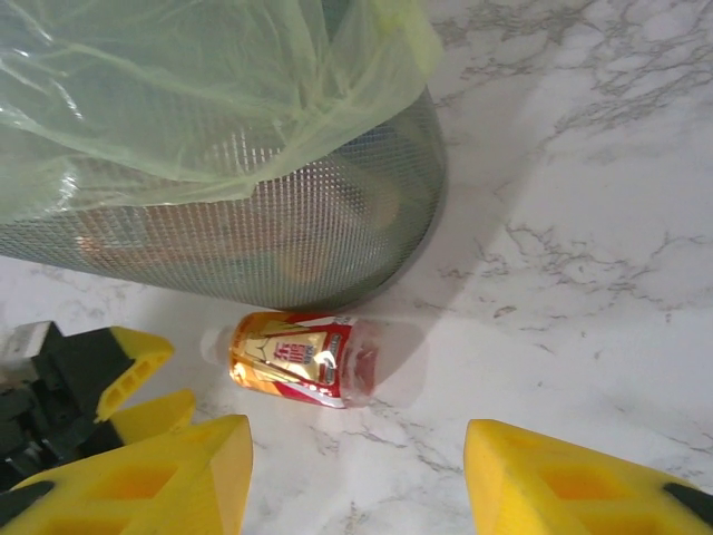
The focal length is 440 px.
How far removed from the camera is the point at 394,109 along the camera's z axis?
0.179 m

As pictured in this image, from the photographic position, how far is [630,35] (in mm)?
302

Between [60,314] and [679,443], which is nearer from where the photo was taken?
[679,443]

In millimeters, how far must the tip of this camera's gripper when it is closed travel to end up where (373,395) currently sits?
224

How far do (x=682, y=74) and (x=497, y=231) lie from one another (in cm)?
15.3

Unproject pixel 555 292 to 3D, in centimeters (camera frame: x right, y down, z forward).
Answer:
(12.8, 1.4, 28.0)

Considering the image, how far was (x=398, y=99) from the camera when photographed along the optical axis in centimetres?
17.6

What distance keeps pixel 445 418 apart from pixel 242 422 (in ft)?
0.742

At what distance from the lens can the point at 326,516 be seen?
0.303 metres

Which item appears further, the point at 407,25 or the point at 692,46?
the point at 692,46

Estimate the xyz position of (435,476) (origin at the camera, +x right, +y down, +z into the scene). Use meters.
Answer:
(0.051, 0.133, 0.282)

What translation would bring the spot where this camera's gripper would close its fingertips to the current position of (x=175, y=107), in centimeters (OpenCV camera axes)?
(-4.3, -7.4, 0.9)

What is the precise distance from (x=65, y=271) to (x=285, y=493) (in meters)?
0.372

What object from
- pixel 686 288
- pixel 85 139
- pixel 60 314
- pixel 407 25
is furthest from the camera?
pixel 60 314

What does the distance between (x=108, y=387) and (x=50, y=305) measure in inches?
11.99

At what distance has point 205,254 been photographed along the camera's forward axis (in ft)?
0.642

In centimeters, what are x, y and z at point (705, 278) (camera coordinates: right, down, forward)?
(20.1, 0.4, 24.9)

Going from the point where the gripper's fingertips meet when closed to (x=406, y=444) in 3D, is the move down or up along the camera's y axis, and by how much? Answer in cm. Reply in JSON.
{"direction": "down", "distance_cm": 8.1}

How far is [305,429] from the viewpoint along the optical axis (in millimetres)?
327

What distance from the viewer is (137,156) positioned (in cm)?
10.4

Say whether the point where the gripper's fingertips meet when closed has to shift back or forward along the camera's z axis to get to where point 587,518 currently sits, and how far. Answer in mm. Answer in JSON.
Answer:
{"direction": "back", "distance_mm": 36}

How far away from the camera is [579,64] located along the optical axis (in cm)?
31.2

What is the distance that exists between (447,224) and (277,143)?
204mm

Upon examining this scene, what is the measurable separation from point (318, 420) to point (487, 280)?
6.29 inches

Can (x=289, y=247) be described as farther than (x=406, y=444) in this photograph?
No

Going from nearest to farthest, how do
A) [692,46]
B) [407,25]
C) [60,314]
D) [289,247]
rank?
[407,25]
[289,247]
[692,46]
[60,314]

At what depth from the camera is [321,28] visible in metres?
0.132
